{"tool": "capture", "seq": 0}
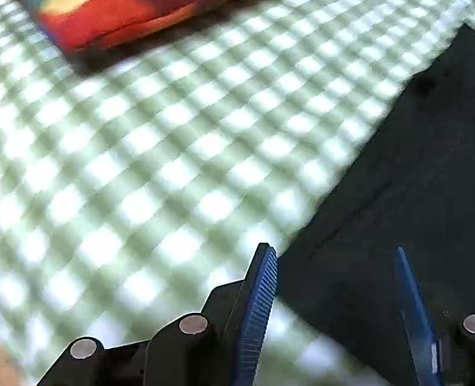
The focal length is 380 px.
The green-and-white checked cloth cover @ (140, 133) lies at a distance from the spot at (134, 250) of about 2.9 in.
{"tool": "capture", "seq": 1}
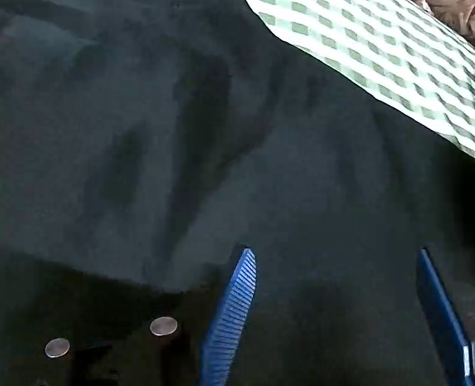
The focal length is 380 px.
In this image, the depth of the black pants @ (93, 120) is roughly 6.5 in.
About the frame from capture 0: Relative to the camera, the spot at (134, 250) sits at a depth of 7.3 in.
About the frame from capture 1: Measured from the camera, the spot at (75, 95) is 6.4 in away.
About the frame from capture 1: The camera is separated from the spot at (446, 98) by 14.0 in.
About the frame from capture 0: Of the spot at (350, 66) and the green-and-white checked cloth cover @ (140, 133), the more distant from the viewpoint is the spot at (350, 66).
